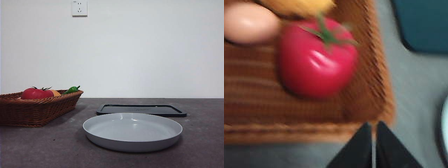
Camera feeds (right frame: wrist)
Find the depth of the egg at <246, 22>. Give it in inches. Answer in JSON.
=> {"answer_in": 13.6}
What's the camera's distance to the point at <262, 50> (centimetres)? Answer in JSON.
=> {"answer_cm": 37.6}
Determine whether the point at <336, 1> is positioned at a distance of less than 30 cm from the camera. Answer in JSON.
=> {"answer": false}
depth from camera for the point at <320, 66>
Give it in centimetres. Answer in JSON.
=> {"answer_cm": 30.9}
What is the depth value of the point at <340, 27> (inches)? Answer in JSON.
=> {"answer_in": 13.4}
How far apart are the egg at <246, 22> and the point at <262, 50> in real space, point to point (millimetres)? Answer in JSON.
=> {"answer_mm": 40}
